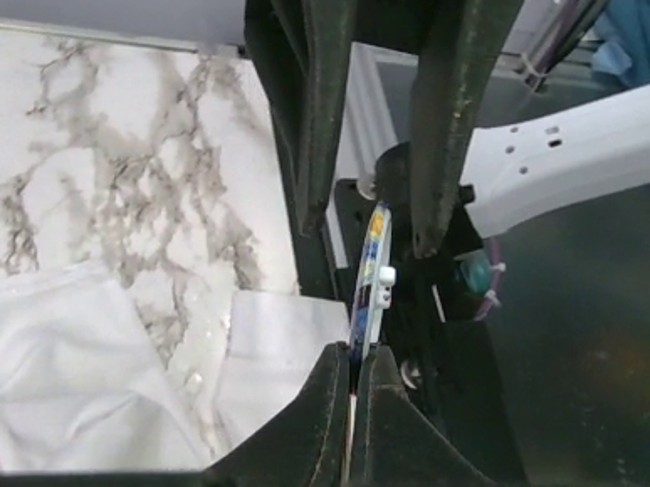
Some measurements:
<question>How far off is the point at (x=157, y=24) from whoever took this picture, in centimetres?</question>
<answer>Maybe 66.8 cm.</answer>
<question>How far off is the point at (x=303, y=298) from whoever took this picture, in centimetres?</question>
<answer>Maybe 53.2 cm.</answer>
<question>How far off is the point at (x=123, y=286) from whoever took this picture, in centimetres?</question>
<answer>Maybe 49.6 cm.</answer>
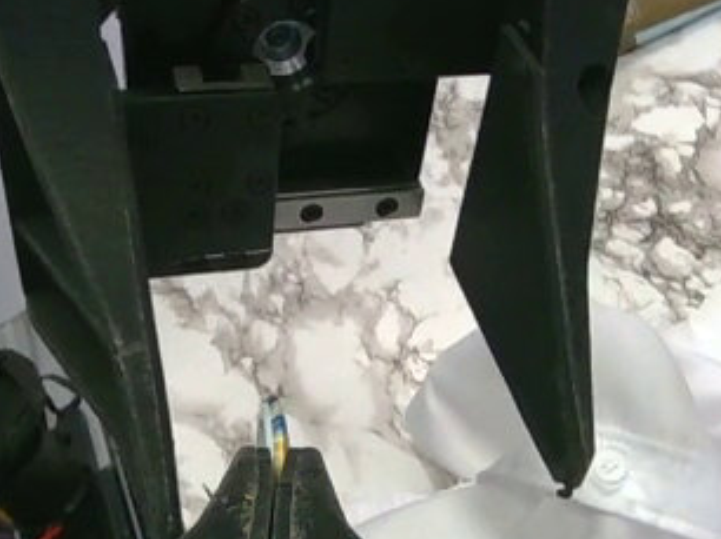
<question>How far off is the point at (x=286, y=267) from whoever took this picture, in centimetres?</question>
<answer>Maybe 78.0 cm.</answer>
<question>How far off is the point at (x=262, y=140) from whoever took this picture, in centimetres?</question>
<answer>Maybe 20.8 cm.</answer>
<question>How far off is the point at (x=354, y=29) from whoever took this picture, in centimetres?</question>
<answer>Maybe 19.7 cm.</answer>
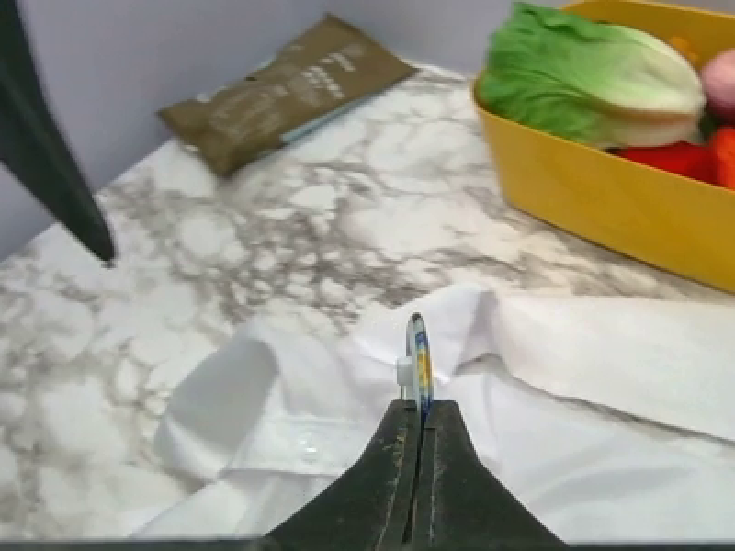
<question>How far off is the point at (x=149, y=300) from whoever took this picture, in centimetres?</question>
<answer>Maybe 73.4 cm.</answer>
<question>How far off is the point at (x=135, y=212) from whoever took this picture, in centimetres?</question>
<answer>Maybe 85.2 cm.</answer>
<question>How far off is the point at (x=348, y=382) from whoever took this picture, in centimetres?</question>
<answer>Maybe 36.9 cm.</answer>
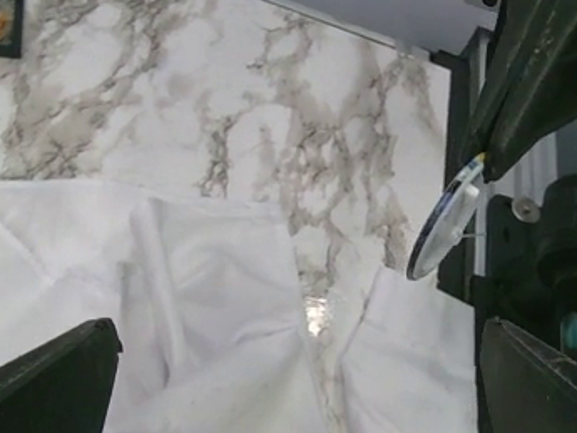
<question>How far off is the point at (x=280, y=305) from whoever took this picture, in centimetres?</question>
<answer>Maybe 49.3 cm.</answer>
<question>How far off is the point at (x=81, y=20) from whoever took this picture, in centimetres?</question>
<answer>Maybe 57.8 cm.</answer>
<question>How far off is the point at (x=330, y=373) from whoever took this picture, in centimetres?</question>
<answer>Maybe 48.4 cm.</answer>
